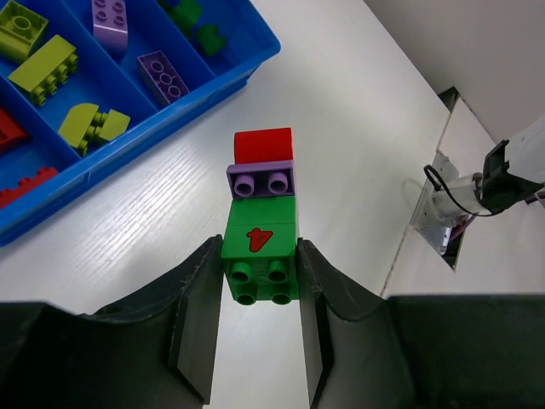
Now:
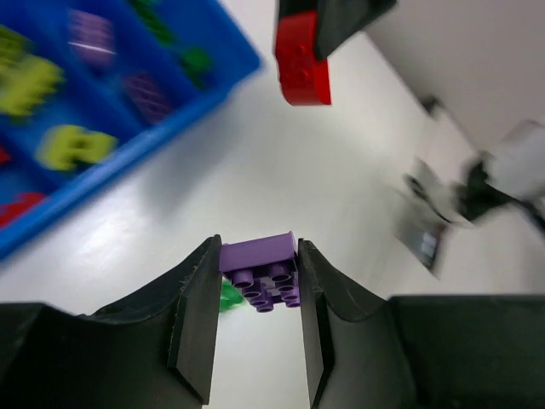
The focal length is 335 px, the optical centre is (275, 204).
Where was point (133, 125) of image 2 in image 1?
[151, 106]
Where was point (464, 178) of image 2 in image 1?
[485, 169]
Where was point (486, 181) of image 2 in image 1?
[508, 171]
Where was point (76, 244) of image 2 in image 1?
[94, 222]
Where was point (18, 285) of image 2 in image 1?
[38, 261]
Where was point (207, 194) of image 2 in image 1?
[223, 179]
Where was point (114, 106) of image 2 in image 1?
[134, 85]
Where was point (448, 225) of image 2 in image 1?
[469, 217]
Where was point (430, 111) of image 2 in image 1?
[451, 104]
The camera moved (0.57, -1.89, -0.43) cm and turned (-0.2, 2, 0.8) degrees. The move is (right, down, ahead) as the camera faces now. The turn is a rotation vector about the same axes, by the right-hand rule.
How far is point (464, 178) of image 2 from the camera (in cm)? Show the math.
In image 1: (485, 169)
Lens distortion: small
Without the rotation = (485, 169) rotated by (0.2, -2, -0.8) degrees = (469, 166)
Shift in y = 166 - 178 = -12 px
Pixels from centre = 166 - 204 = -38 px
Depth = (focal length · move down - pixels from centre · move ahead) / shift = (335 · (-1.89) - (-38) · (-0.43)) / (-12) = (-633.15 - 16.34) / (-12) = -649.49 / (-12) = 54.1 cm
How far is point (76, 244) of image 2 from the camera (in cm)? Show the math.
In image 1: (94, 222)
Lens distortion: small
Without the rotation = (94, 222) rotated by (0.2, -2, -0.8) degrees = (79, 224)
Shift in y = 224 - 244 = -20 px
Pixels from centre = 224 - 204 = 20 px
Depth = (focal length · move down - pixels from centre · move ahead) / shift = (335 · (-1.89) - 20 · (-0.43)) / (-20) = (-633.15 - (-8.6)) / (-20) = -624.55 / (-20) = 31.2 cm
